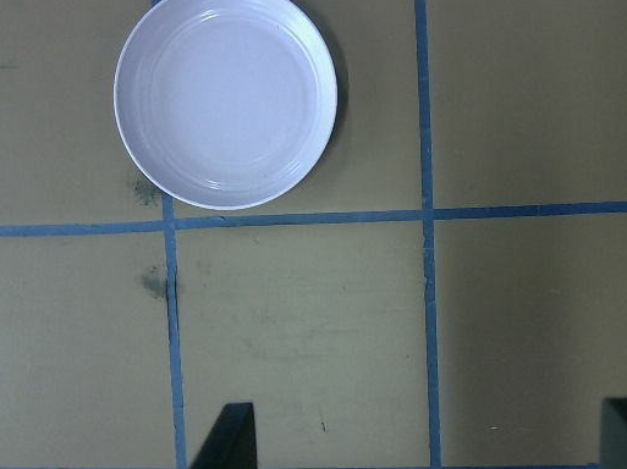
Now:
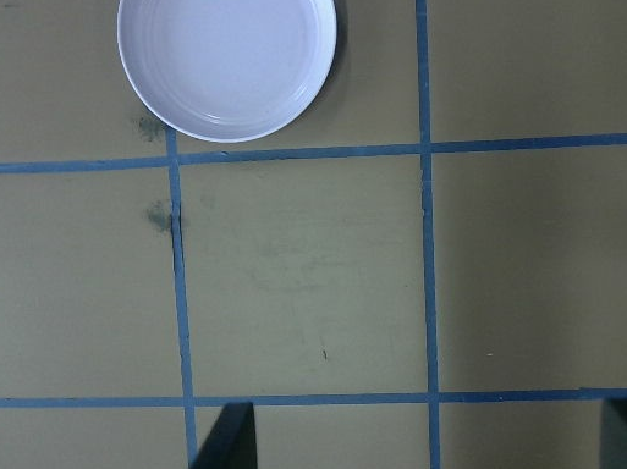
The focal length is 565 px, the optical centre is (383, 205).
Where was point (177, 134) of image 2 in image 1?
[173, 200]
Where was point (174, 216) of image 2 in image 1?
[169, 282]
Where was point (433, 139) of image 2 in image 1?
[435, 206]
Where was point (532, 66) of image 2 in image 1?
[536, 132]
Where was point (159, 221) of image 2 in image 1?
[154, 287]
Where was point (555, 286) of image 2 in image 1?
[562, 357]
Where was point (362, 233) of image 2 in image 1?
[362, 301]
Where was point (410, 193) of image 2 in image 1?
[411, 260]
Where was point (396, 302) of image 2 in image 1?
[397, 372]
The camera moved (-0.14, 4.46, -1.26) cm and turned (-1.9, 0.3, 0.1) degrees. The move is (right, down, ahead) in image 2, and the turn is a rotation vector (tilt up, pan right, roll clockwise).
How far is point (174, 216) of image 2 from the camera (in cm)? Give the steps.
Same point in image 1: (169, 282)
Lens distortion: small
With the camera's turn undone = (169, 282) rotated by (1.9, -0.3, -0.1) degrees = (167, 264)
Disparity in y = 264 − 216 = 48 px
Pixels from centre = 264 − 205 = 59 px
Depth = (focal length × move down − pixels from centre × move ahead) / disparity = (565 × 4.46 − 59 × (-1.26)) / 48 = (2519.9 − (-74.34)) / 48 = 2594.24 / 48 = 54.0 cm
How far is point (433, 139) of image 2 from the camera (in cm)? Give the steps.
Same point in image 1: (435, 206)
Lens distortion: small
With the camera's turn undone = (435, 206) rotated by (1.9, -0.3, -0.1) degrees = (432, 187)
Disparity in y = 187 − 139 = 48 px
Pixels from centre = 187 − 205 = -18 px
Depth = (focal length × move down − pixels from centre × move ahead) / disparity = (565 × 4.46 − (-18) × (-1.26)) / 48 = (2519.9 − 22.68) / 48 = 2497.22 / 48 = 52.0 cm
